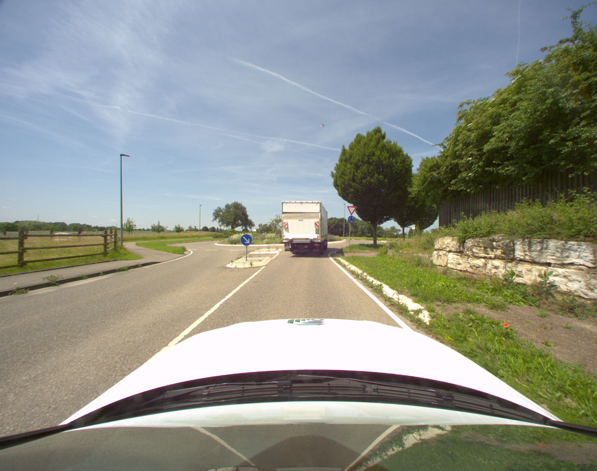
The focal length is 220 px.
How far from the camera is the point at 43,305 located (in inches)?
195

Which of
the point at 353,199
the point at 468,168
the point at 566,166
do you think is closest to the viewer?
the point at 566,166

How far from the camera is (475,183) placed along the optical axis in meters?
8.69

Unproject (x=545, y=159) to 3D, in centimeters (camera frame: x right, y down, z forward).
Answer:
(648, -196, 597)

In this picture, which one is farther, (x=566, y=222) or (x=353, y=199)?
(x=353, y=199)

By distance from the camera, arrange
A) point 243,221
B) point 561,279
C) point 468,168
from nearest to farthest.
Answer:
point 561,279
point 468,168
point 243,221

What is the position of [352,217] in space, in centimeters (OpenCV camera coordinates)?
(411, -135, 1854)

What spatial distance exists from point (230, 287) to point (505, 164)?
28.1ft

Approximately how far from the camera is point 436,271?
7.19m

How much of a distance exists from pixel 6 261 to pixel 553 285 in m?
16.5

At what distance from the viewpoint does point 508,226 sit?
5054mm

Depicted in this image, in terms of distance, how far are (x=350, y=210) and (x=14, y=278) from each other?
1768 cm

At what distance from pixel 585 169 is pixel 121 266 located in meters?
15.8

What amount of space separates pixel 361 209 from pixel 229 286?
14.8m

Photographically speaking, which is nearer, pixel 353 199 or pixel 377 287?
pixel 377 287

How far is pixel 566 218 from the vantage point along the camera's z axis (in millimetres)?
4315

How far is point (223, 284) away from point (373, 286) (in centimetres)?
442

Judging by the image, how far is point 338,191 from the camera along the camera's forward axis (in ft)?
68.8

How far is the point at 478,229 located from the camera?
6.47 metres

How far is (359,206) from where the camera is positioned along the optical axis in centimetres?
1884

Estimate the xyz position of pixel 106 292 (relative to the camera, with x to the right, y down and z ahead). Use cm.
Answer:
(-531, 156, 603)

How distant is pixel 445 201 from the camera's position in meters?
10.8
